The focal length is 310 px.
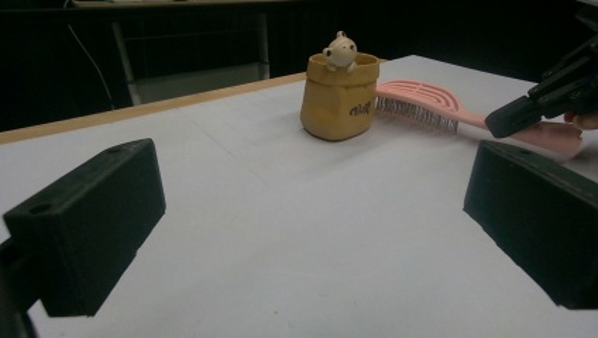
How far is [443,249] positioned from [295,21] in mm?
2334

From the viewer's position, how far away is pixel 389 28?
1392mm

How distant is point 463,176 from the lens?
273mm

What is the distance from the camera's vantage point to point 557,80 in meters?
0.272

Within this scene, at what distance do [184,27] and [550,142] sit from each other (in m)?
1.677

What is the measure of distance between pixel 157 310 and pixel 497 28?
1276mm

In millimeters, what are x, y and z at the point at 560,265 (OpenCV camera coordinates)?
(52, 19, 60)

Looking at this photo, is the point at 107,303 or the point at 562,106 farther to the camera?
the point at 562,106

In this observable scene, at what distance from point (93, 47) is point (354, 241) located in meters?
1.642

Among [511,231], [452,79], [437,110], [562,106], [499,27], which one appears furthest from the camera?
[499,27]

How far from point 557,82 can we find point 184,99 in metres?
0.450

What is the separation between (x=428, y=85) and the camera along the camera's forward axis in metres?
0.379

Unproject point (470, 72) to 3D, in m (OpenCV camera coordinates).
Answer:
(0.323, -0.181, 0.569)

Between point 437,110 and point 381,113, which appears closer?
point 437,110

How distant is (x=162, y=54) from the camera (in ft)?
5.107

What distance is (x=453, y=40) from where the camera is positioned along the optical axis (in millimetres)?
1167

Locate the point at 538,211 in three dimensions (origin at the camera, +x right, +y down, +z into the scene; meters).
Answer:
(0.051, 0.009, 0.064)

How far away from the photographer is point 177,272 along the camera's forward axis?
180 millimetres

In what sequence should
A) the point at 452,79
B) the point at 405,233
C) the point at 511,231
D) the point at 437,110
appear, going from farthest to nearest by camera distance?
the point at 452,79 → the point at 437,110 → the point at 405,233 → the point at 511,231

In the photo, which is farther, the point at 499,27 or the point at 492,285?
the point at 499,27

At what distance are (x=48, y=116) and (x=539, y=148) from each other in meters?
1.789

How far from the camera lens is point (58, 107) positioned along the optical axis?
140.7cm

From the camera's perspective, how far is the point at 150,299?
165 millimetres
